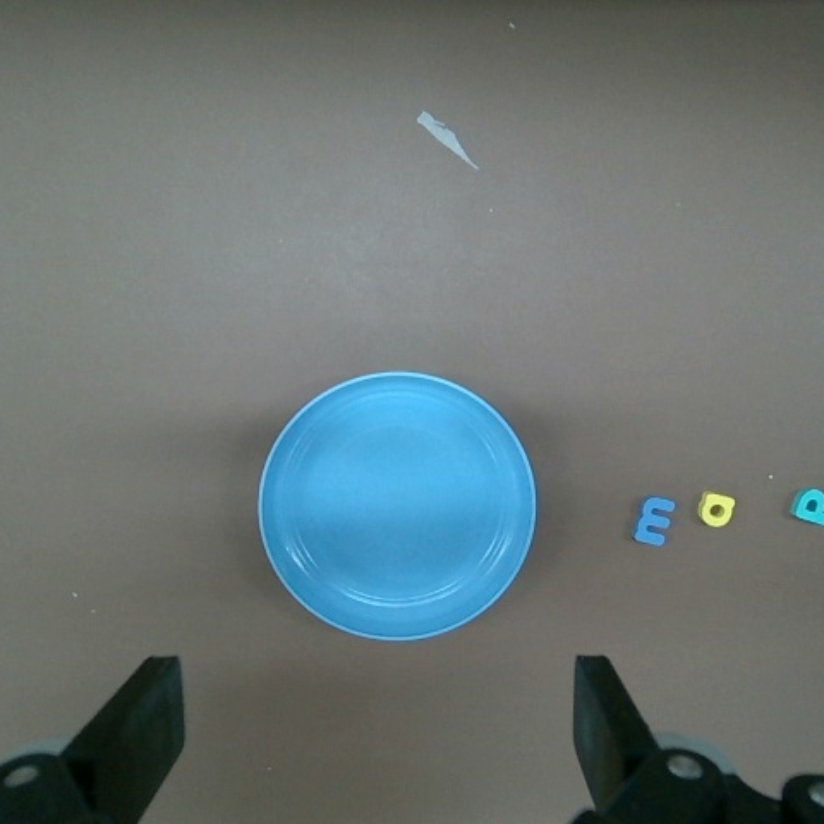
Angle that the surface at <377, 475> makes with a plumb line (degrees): 89
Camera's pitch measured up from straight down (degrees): 9
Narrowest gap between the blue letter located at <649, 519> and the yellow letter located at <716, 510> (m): 0.016
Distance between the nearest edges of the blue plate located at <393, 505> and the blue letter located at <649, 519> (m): 0.085
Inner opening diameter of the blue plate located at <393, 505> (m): 0.188
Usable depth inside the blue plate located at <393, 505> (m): 0.016
